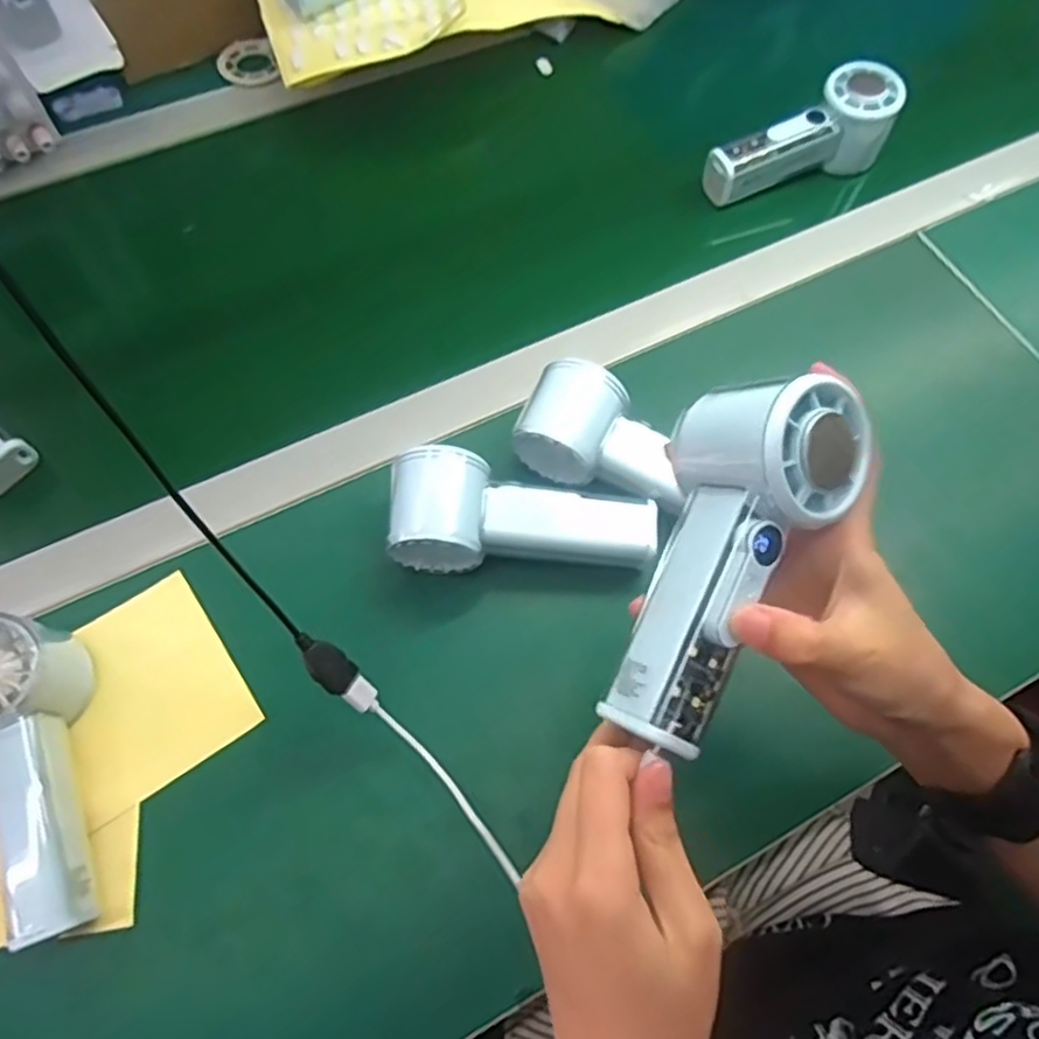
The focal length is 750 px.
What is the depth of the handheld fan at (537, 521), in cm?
42.4
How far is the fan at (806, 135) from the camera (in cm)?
57.3
